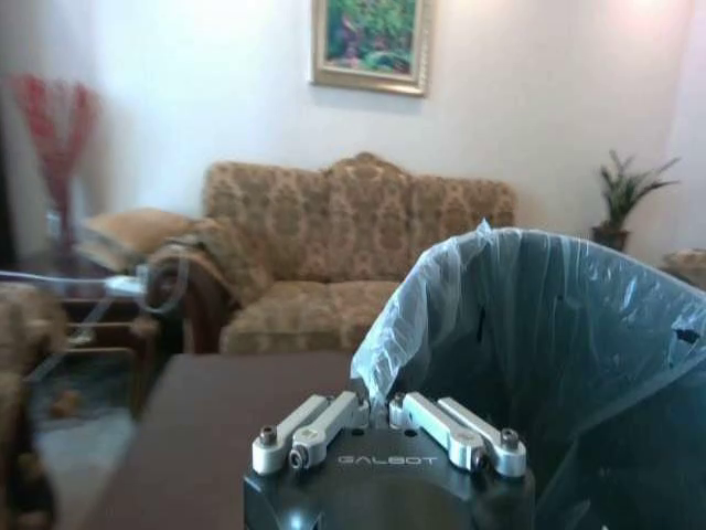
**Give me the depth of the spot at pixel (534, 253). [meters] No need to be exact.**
0.29 meters

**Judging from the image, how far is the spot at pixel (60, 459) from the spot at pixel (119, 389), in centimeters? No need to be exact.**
43 centimeters

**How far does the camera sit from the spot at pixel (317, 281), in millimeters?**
2237 millimeters

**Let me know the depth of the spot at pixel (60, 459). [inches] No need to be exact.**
61 inches

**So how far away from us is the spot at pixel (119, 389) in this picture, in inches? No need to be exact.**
78 inches

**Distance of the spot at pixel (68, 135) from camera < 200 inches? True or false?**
true

